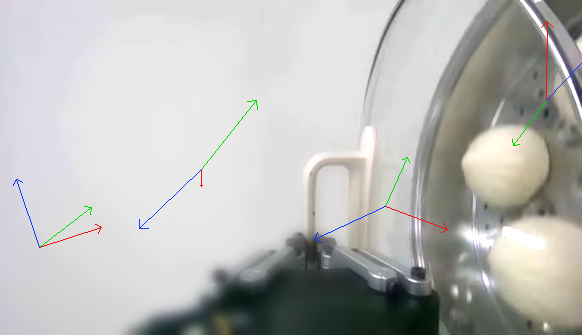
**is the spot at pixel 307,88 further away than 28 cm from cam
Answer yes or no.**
yes

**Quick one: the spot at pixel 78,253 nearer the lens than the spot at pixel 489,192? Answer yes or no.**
no

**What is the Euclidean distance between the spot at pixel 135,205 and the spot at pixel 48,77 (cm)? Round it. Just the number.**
27

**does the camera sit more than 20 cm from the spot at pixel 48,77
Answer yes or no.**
yes

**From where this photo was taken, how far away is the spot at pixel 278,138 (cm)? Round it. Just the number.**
53

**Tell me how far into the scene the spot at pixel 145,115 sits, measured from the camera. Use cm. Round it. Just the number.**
53

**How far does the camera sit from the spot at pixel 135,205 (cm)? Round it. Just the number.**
57

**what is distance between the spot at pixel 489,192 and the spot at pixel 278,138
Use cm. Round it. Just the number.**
34

